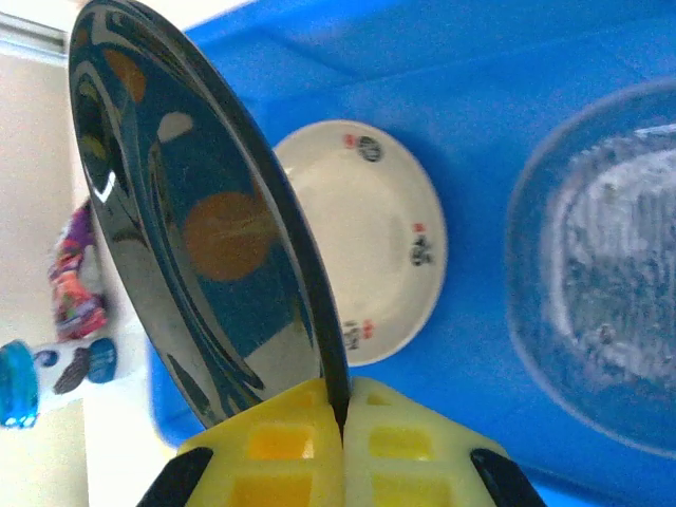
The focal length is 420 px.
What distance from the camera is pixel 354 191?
259 millimetres

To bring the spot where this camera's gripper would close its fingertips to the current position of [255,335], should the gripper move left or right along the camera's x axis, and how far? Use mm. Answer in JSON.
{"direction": "left", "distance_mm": 26}

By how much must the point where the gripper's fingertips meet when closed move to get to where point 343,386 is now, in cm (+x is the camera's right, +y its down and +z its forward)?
(0.0, -0.9, -1.6)

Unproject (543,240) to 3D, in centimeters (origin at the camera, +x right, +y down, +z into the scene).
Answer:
(9.5, -0.6, 18.9)

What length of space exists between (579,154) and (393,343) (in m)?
0.134

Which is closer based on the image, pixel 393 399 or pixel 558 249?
pixel 393 399

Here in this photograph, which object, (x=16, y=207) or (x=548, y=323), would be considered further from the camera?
(x=16, y=207)

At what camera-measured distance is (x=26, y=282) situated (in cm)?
57.3

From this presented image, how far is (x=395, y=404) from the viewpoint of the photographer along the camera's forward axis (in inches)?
3.07

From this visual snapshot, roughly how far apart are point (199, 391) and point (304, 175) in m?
0.161

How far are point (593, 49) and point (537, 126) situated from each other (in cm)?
3.8

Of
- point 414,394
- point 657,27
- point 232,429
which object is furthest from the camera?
point 414,394

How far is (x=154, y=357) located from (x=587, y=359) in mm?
243

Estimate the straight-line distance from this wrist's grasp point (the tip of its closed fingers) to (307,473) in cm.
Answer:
3.7

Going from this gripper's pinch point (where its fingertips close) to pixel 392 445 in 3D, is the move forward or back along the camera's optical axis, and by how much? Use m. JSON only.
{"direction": "back", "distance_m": 0.022}

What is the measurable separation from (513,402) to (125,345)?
0.447 meters

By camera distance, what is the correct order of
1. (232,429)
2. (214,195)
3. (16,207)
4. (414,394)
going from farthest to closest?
1. (16,207)
2. (414,394)
3. (214,195)
4. (232,429)

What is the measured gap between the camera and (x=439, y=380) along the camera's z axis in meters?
0.244

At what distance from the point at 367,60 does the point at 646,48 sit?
0.123 meters

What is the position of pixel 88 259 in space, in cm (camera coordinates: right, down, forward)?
(-29.8, 0.7, 49.6)

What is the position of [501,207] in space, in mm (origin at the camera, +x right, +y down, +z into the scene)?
(85, -24, 213)

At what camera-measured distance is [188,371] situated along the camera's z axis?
6.35 inches

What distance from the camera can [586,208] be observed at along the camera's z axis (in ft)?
0.594

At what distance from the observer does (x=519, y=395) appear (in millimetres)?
217

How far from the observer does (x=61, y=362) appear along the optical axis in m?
0.457

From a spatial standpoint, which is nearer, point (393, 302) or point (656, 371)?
point (656, 371)

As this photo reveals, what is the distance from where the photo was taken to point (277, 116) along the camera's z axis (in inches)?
11.75
